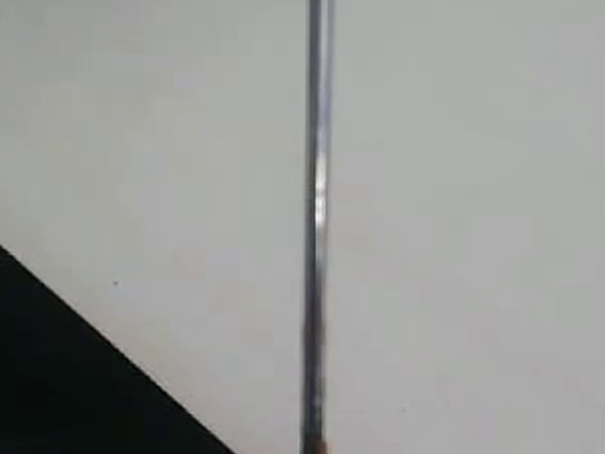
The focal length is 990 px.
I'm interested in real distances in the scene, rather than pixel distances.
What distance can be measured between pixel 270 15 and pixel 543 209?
0.078m

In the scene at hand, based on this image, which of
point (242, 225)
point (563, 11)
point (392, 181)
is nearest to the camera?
point (563, 11)

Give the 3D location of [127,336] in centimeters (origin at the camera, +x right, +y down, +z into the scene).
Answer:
(-4.9, 3.1, 27.8)

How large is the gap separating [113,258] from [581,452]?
0.437ft

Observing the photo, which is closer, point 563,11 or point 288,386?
point 563,11

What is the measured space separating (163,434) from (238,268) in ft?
0.234

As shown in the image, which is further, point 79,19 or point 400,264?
point 79,19

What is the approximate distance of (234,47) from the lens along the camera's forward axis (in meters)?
0.243

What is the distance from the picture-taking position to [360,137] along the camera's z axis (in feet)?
0.768

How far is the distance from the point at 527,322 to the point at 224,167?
3.33 inches

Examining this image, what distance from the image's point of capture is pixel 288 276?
0.251m

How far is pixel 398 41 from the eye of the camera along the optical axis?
22.5 cm

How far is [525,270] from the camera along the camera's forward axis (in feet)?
0.735

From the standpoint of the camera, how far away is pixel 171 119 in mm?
256

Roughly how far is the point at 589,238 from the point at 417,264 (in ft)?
0.133

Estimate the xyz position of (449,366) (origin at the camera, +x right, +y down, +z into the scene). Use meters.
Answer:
(0.035, 0.034, 0.237)

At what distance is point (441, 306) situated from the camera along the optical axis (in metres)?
0.235

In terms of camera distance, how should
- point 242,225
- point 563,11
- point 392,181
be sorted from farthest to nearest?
point 242,225
point 392,181
point 563,11

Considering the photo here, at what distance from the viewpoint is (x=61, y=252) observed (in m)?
0.282

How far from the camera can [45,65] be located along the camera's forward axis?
26.9 cm

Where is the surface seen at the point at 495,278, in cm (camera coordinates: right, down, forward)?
(4.4, 1.2, 22.8)

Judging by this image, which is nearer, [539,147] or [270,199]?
[539,147]

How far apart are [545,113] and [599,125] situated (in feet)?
0.038
